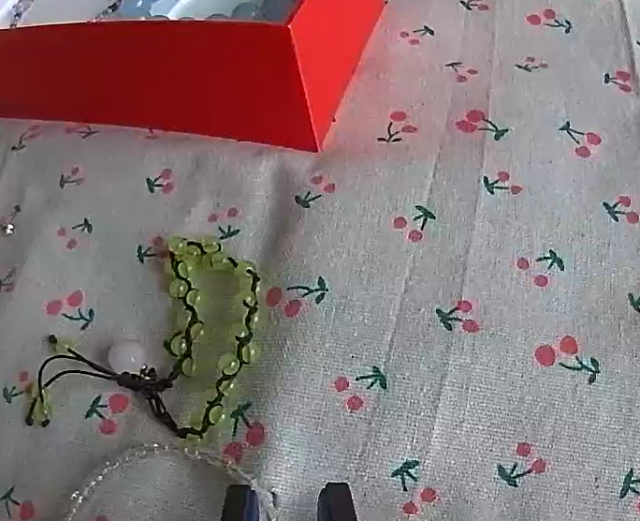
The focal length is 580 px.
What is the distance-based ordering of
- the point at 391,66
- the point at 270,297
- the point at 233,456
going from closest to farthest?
1. the point at 233,456
2. the point at 270,297
3. the point at 391,66

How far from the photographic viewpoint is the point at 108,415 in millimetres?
157

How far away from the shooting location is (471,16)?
0.223m

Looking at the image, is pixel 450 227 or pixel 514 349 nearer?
pixel 514 349

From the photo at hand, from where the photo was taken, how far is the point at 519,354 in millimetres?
149

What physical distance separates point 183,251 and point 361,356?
0.067 meters

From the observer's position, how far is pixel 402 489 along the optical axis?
0.448ft

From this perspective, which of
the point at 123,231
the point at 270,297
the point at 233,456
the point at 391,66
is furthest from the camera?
the point at 391,66

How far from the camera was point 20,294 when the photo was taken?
0.185 m

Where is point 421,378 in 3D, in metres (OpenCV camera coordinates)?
(0.027, 0.031, 0.150)

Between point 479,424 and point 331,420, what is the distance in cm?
3.9

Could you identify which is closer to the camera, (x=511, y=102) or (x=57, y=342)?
(x=57, y=342)

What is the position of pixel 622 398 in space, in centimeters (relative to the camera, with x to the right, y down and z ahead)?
(8.3, 3.4, 13.9)

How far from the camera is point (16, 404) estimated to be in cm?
16.3

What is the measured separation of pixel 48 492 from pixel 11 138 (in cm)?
16.1

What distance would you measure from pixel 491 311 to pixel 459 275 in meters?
0.014

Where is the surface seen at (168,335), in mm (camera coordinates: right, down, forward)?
(-46, 22, 168)

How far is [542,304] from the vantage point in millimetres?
157

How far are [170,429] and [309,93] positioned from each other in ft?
0.360

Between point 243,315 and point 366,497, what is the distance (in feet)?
0.206

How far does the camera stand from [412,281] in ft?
0.541

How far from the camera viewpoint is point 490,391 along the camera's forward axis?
0.477 feet

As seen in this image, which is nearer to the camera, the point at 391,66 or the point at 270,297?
the point at 270,297
